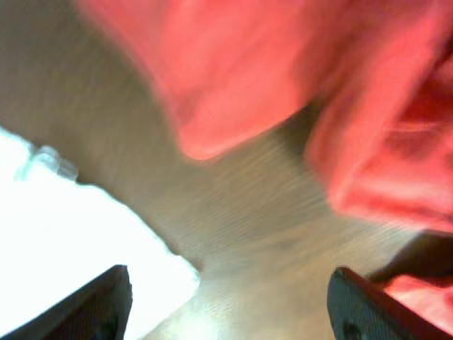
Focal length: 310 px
### Of two statements, 'the red garment at x=417, y=66 is left of the centre' and 'the red garment at x=417, y=66 is right of the centre', which is false, the first or the second?
the first

### If the white cloth at x=19, y=221 were nudged toward the picture's centre line, which way would it travel, left or right?
right

